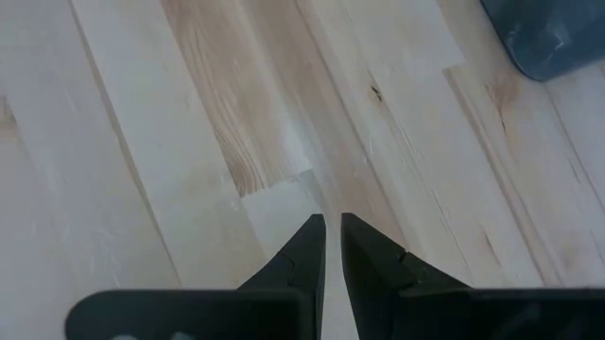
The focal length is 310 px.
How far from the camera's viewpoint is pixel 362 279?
8.2 centimetres

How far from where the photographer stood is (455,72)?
0.207 m

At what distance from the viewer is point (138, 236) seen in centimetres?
15.4

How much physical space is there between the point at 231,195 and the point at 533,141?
20.6 cm

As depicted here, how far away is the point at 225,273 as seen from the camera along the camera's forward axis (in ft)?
0.522

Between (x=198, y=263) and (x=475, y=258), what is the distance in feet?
0.533

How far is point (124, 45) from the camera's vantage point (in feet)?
0.550

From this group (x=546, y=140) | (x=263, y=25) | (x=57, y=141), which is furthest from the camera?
(x=546, y=140)

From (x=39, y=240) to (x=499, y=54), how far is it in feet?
0.984

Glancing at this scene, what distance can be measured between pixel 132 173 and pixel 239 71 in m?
0.081

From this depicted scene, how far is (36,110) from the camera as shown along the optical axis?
0.154m

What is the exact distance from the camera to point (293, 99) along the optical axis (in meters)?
0.182

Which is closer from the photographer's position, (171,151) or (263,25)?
(171,151)

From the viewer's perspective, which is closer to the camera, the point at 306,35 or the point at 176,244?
the point at 176,244

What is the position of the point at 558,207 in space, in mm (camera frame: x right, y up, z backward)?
(172, -24, -205)

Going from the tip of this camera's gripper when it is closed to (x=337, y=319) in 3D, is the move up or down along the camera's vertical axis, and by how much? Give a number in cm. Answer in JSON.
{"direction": "down", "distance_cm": 6.2}

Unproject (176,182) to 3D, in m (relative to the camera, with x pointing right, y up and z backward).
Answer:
(-0.067, -0.006, -0.162)

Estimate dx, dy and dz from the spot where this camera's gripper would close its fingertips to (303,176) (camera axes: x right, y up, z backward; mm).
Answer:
(-10, 16, -66)

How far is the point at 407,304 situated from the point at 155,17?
0.193 m

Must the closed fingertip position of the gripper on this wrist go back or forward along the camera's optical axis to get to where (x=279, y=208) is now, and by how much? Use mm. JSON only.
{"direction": "forward", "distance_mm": 61}

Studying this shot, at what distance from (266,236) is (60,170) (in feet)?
0.357

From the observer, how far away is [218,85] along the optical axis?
0.573 ft

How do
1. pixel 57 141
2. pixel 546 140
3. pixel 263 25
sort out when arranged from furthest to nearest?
pixel 546 140 → pixel 263 25 → pixel 57 141

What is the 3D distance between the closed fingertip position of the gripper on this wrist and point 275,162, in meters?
0.073

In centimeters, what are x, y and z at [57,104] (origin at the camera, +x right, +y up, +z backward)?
(-12.7, 3.4, -15.7)

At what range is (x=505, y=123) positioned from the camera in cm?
20.8

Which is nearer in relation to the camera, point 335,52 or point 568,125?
point 335,52
